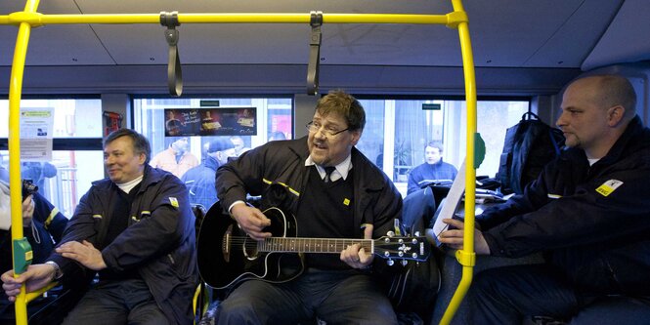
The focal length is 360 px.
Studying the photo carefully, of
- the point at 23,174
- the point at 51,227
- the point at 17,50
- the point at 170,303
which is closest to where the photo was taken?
the point at 17,50

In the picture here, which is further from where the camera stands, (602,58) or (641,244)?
(602,58)

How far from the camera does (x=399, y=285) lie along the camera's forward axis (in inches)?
85.7

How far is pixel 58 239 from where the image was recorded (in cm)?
271

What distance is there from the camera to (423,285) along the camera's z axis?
6.86ft

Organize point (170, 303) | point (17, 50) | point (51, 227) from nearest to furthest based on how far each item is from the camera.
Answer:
point (17, 50), point (170, 303), point (51, 227)

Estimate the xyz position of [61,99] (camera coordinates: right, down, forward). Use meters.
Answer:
(-2.62, -0.63, 3.55)

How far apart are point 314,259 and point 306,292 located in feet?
0.68

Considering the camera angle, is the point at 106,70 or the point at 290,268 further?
the point at 106,70

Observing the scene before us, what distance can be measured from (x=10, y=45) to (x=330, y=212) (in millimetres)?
2816

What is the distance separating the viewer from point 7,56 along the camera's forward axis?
9.59 ft

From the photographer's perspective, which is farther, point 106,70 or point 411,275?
point 106,70

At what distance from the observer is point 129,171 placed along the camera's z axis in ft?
8.22

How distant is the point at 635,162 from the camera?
1.80 metres

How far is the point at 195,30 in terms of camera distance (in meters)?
2.67

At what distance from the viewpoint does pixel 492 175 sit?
12.5 ft

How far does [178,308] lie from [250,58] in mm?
1961

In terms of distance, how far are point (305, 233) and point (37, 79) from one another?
286cm

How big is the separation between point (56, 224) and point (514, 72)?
3.94 metres

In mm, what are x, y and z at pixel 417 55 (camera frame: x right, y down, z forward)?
(765, -885, 2938)

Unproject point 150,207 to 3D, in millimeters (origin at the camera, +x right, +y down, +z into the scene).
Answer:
(-1184, 304, 2414)

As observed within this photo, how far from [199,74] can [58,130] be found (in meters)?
1.62

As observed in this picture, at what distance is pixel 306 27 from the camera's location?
8.70 feet
